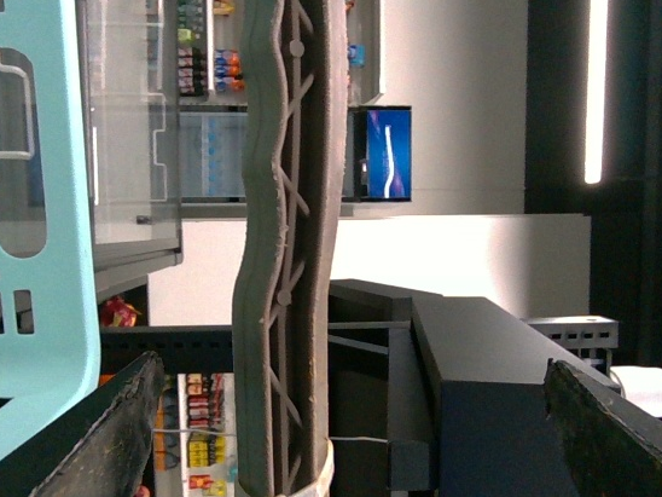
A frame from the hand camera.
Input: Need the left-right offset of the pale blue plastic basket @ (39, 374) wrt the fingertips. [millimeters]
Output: Left by 150mm.
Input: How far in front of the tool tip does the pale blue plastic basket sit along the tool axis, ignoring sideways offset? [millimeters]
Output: Approx. 112mm.
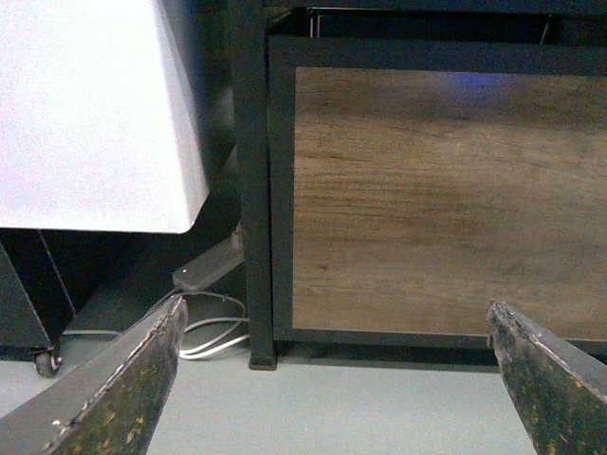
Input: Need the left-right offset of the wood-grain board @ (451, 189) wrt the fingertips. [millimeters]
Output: Right by 172mm.
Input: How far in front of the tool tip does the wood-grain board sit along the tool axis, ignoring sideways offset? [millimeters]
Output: Approx. 341mm.
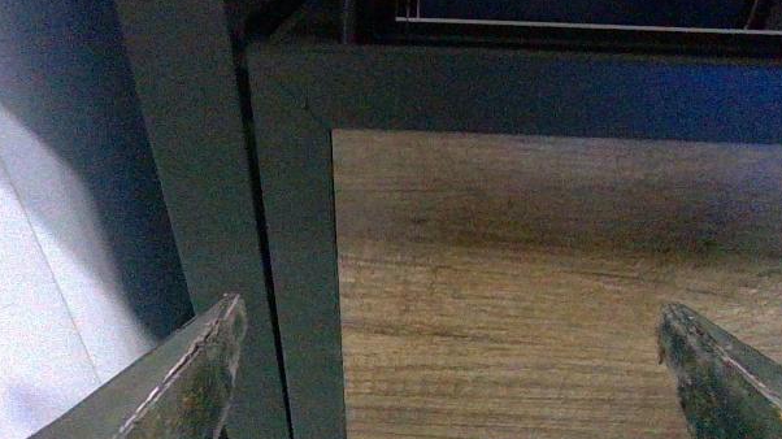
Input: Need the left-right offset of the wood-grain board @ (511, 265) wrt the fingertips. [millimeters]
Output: Right by 39mm.
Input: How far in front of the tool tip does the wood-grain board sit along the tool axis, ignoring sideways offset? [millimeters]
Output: Approx. 109mm.
